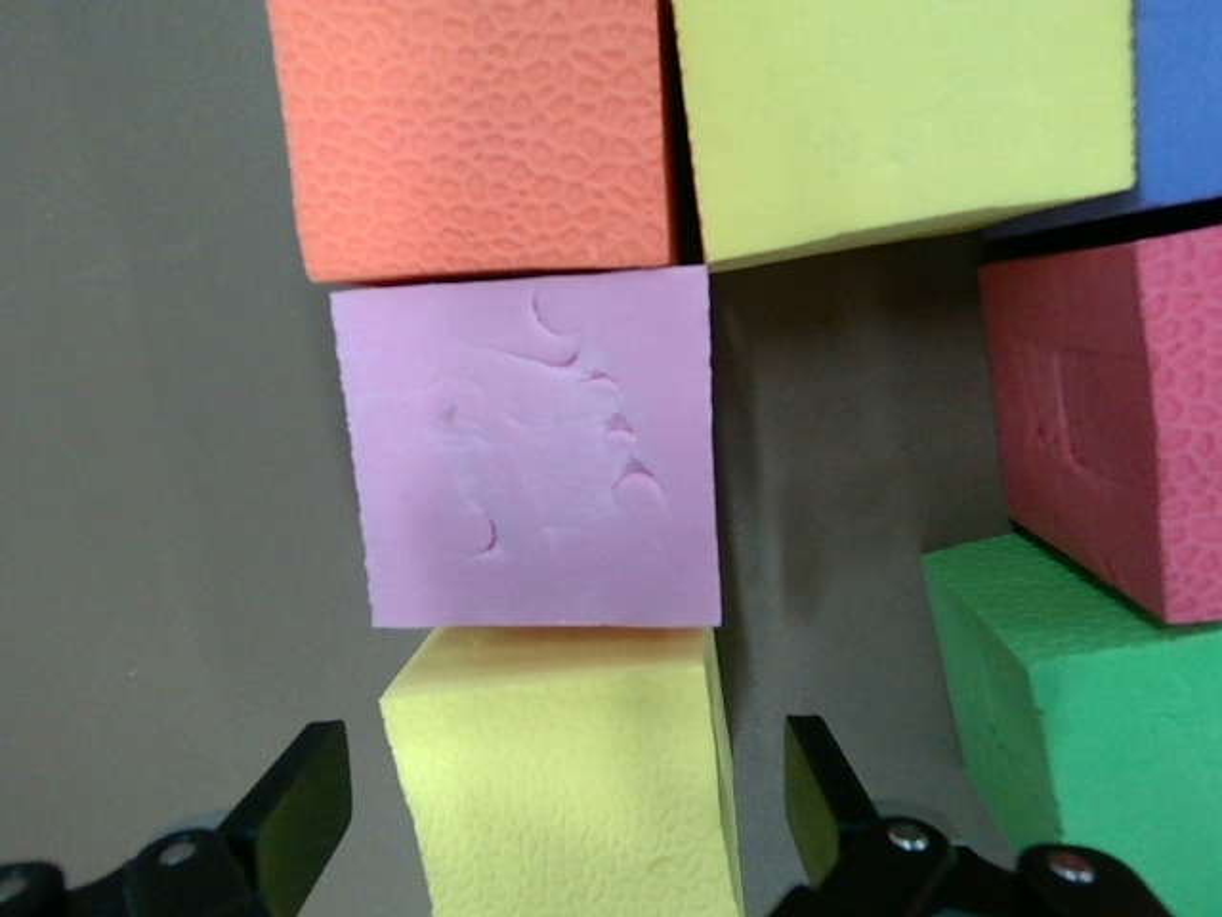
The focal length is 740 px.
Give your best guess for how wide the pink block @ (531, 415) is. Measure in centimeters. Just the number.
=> 6.0
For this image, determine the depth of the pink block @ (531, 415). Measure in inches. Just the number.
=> 4.7
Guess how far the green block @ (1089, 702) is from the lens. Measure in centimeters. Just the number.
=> 11.9
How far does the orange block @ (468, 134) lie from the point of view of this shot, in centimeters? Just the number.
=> 11.1
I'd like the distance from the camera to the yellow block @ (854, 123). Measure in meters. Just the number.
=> 0.106
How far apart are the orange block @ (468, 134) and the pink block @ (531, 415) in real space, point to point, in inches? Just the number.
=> 1.7
